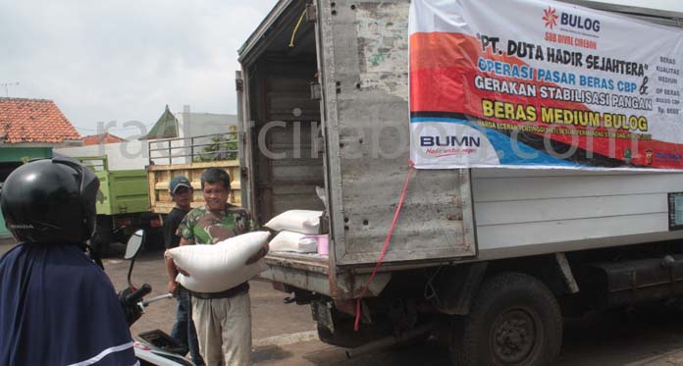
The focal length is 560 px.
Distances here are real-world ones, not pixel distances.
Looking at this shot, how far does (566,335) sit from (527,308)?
1.96m

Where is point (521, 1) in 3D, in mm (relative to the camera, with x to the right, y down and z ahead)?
(1246, -1256, 3869)

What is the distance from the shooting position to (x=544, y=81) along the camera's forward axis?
3945 mm

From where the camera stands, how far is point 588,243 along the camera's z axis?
423 centimetres

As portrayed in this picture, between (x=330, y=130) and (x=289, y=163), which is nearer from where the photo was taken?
(x=330, y=130)

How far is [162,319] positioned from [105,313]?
510 cm

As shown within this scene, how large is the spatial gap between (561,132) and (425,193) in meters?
1.27

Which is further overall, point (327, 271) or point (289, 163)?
point (289, 163)

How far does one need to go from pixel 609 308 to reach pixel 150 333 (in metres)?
3.64

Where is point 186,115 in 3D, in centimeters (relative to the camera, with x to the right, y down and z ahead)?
(-523, -229, 1891)

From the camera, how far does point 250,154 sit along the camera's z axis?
17.4ft

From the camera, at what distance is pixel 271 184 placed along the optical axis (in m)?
5.58

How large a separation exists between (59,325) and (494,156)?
9.31ft

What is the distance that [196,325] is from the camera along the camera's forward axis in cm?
353

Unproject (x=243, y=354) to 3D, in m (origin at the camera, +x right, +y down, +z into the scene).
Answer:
(-0.60, 1.05, 3.43)

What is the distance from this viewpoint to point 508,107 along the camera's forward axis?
12.4 feet

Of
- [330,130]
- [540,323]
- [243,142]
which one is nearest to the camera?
[330,130]

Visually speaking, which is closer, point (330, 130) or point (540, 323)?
point (330, 130)

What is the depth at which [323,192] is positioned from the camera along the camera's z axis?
4.82m

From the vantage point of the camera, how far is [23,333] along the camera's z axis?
1566 millimetres

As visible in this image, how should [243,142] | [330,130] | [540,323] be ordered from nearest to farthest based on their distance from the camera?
[330,130] → [540,323] → [243,142]

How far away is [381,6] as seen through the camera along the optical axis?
3494mm

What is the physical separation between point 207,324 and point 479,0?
273 cm
